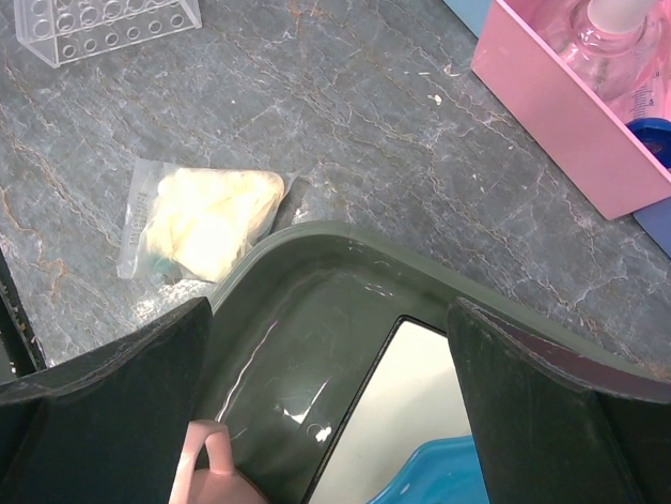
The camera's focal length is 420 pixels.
Which lies at the greater depth: the spot at pixel 94,105 or the spot at pixel 523,14?
A) the spot at pixel 523,14 B) the spot at pixel 94,105
B

how far the dark tray near 313,247 from the whitish bag near 206,220
A) 29 mm B) 50 mm C) 84 mm D) 143 mm
C

Looking at this photo, what's the depth of the dark tray near 313,247?
A) 662 mm B) 410 mm C) 253 mm
C

How much distance separates the camera from the whitish bag near 206,220?
A) 287 mm B) 163 mm
A

How far away does the spot at pixel 651,118 sit from the point where this was shot?
A) 1037 mm B) 498 mm C) 240 mm
C

I'm checking: the spot at pixel 230,391 further than 100 mm from the camera?
A) Yes B) No
A

Depth of the spot at pixel 94,291 from the viewer?
A) 312 mm B) 669 mm
A

What is the depth value of the spot at pixel 218,413?
A) 174 mm B) 66 mm C) 107 mm D) 283 mm
D

